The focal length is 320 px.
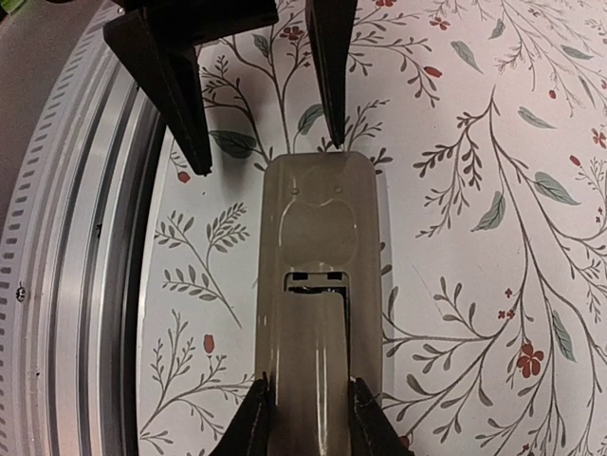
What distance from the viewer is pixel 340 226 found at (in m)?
0.122

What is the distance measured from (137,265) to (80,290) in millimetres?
42

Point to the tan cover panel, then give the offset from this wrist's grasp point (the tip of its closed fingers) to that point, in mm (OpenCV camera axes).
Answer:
[318,361], offset (3, -11, -1)

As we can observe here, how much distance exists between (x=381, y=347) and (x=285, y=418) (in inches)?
1.92

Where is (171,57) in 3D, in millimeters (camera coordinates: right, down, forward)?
(-58, -73, 120)

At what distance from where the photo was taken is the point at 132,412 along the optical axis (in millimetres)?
132

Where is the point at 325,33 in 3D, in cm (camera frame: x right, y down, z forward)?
(0.8, -7.3, 10.8)

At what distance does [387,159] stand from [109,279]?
0.161 meters

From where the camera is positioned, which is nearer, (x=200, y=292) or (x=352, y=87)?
(x=200, y=292)

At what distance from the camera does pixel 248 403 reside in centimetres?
7.7

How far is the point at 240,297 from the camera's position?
14.1 cm

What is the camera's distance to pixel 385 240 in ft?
0.461

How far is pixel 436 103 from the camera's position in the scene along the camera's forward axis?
0.527 feet

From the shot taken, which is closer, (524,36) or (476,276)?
(476,276)

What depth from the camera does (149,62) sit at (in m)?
0.106

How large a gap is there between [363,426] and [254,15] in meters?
0.174

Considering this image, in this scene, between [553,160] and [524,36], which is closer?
[553,160]

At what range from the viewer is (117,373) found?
0.139 metres
